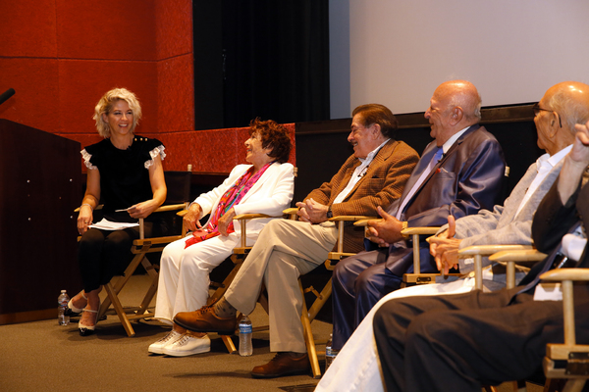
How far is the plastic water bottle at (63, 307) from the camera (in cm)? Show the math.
Edges: (63, 289), (64, 325)
Actual size ≈ 25.4 cm
Size in pixels = √((64 − 63)² + (325 − 289)²) = 36 px
Focal length ≈ 630 px
Depth = focal length × actual size / size in pixels = 630 × 25.4 / 36 = 444.5 cm
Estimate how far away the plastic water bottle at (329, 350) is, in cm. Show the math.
Edges: (330, 333), (328, 367)
Actual size ≈ 15.5 cm
Size in pixels = √((330 − 328)² + (367 − 333)²) = 34 px
Depth = focal length × actual size / size in pixels = 630 × 15.5 / 34 = 287.2 cm
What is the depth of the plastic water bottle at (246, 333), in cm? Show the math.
Edges: (245, 315), (245, 356)
Actual size ≈ 23.0 cm
Size in pixels = 356 − 315 = 41 px
Depth = focal length × actual size / size in pixels = 630 × 23.0 / 41 = 353.4 cm
